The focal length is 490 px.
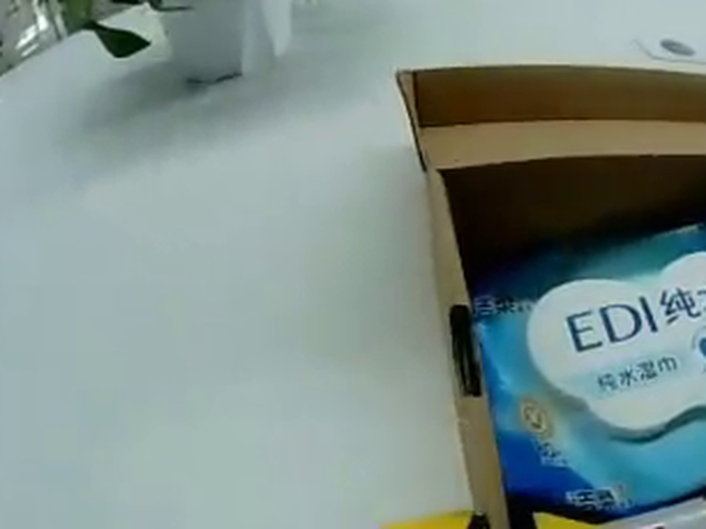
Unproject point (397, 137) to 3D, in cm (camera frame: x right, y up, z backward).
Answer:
(3.0, 9.3, -34.9)

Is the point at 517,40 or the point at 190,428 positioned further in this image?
the point at 517,40

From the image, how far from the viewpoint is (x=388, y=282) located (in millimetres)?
261

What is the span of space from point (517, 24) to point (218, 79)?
330mm

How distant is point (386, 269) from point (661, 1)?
61.1 cm

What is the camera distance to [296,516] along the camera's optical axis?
7.44 inches

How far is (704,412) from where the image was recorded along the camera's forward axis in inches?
5.42

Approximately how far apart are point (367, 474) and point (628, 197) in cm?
16.2

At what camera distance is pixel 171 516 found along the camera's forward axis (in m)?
0.20

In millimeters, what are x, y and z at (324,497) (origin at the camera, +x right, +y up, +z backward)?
(-17, -97, -192)

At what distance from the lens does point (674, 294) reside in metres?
0.17

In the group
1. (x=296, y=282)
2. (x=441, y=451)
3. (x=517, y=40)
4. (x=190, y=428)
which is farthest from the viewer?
(x=517, y=40)

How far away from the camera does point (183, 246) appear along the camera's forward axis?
316mm

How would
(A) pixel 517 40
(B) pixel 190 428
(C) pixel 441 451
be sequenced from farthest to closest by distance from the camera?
(A) pixel 517 40 > (B) pixel 190 428 > (C) pixel 441 451

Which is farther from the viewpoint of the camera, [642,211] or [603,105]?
[603,105]

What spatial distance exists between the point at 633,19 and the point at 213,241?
0.53 m

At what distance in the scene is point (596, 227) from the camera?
0.19 m

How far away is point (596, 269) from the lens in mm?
190

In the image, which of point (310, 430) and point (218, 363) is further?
point (218, 363)

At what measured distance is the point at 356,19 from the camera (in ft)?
1.75

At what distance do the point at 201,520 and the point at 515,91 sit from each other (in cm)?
30.6

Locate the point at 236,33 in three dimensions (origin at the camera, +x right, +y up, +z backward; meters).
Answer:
(-0.131, 0.225, -0.442)

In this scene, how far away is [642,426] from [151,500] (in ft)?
0.73
